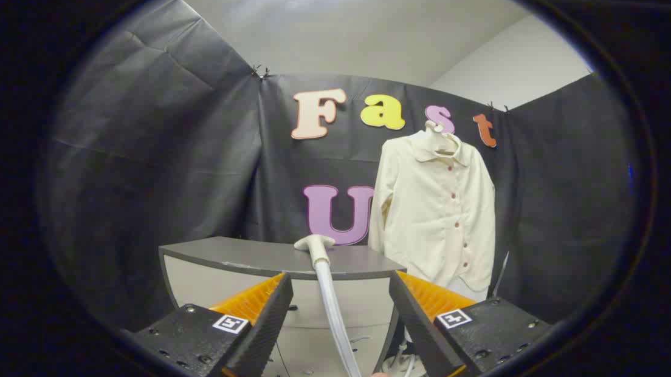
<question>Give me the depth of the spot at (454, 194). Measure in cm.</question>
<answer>Somewhere near 51.9 cm.</answer>
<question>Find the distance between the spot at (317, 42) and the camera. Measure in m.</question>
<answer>Close to 1.512 m.</answer>
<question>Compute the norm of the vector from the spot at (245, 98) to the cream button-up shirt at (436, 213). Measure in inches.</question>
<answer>Straight line: 37.3 in.</answer>
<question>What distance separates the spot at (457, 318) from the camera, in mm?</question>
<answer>59 mm from the camera.</answer>
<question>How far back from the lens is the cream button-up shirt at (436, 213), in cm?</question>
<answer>Roughly 50.1 cm from the viewpoint.</answer>
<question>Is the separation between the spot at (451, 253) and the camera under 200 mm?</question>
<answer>No.</answer>
